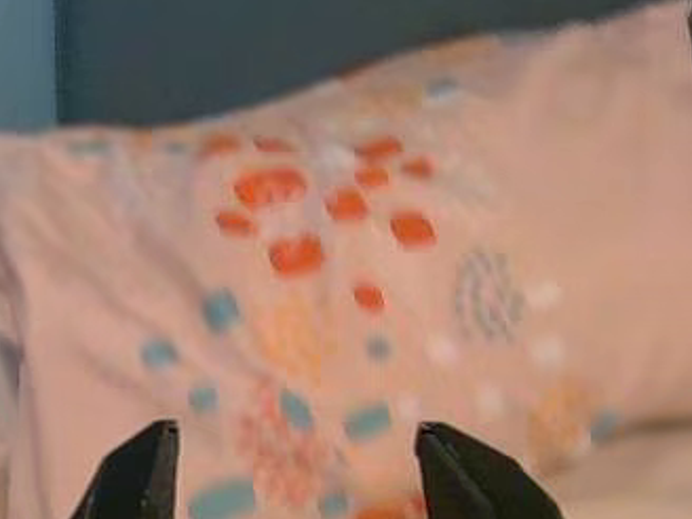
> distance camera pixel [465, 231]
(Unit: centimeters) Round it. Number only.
55
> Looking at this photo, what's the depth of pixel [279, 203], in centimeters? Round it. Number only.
53
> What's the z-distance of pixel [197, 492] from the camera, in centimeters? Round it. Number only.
43
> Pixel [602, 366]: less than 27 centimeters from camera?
no
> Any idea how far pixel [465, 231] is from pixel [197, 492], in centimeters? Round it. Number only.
23
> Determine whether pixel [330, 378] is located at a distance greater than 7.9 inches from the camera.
yes
